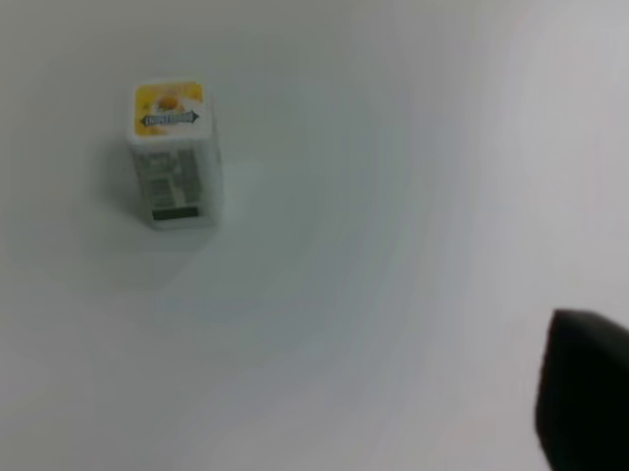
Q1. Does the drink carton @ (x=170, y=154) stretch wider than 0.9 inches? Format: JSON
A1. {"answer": true}

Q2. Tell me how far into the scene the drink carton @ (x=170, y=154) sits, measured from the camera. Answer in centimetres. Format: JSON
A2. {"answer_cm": 39.0}

